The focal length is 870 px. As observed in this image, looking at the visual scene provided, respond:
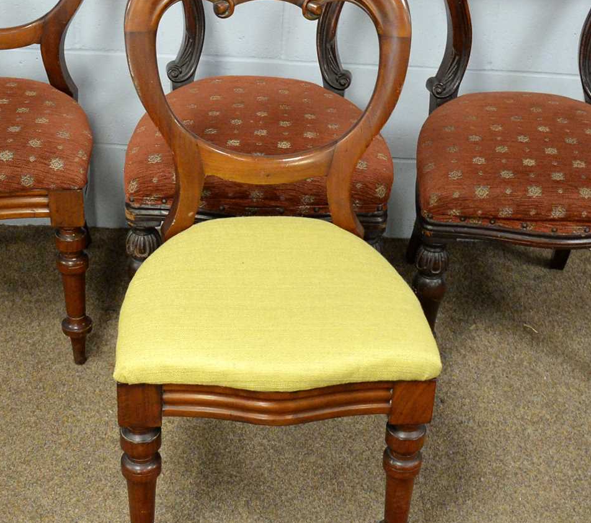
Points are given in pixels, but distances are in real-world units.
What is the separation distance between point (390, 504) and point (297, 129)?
0.68 m

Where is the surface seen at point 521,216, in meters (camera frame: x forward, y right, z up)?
(1.57, 0.40, 0.08)

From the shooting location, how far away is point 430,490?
1.59 metres

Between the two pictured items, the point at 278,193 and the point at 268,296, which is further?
the point at 278,193

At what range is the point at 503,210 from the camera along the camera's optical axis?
1.56m

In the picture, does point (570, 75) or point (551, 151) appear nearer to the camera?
point (551, 151)

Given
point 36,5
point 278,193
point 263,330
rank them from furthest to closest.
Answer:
point 36,5 → point 278,193 → point 263,330

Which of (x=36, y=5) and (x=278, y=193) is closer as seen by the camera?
(x=278, y=193)

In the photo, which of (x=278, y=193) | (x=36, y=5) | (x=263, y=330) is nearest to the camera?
(x=263, y=330)

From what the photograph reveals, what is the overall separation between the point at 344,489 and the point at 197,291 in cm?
54

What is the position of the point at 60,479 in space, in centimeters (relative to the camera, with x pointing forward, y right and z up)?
(156, -42, -39)

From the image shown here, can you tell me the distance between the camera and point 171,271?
129cm

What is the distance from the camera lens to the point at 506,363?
6.28 ft

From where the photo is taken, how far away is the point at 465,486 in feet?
5.25

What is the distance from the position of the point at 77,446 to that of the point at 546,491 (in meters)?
0.86

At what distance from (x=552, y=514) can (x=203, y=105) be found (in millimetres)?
978

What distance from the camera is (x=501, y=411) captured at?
1781 mm

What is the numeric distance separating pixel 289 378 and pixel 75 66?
1260mm

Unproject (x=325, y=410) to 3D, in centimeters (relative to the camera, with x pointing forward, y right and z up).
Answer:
(122, 4, -21)

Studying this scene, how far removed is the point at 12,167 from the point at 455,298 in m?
1.08

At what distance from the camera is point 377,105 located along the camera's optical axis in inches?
53.2

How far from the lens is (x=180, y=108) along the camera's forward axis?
1.67m

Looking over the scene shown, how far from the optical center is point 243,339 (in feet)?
3.83
